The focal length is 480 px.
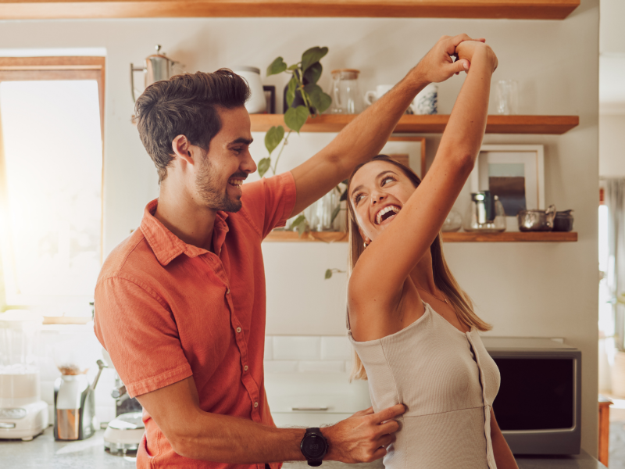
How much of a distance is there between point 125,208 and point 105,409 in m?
0.93

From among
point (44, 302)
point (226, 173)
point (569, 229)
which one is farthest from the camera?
point (44, 302)

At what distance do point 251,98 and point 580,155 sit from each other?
1512 mm

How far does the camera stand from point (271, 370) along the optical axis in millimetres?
2217

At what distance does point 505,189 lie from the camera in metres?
2.19

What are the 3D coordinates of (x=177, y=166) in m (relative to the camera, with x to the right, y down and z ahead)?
(-0.28, -0.14, 1.00)

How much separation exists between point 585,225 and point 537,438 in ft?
3.21

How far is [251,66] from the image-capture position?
2.12 metres

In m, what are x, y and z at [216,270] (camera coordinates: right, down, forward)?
(-0.20, 0.08, 1.01)

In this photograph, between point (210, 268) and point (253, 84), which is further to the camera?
point (253, 84)

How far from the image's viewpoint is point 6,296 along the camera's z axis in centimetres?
251

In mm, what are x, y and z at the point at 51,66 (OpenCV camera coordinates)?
(-1294, -833, 2381)

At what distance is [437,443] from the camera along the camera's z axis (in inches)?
32.9

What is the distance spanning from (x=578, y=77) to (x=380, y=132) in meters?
1.51

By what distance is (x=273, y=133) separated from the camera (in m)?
1.99

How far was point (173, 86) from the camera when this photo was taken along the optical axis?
99 cm

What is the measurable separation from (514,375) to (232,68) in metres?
1.72

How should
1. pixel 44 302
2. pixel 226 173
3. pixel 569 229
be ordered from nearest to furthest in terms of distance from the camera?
1. pixel 226 173
2. pixel 569 229
3. pixel 44 302

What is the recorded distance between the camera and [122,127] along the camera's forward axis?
2.26 metres

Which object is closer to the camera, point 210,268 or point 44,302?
point 210,268

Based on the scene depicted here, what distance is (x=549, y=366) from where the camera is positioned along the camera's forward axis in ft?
5.99

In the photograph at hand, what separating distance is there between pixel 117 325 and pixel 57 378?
4.71ft
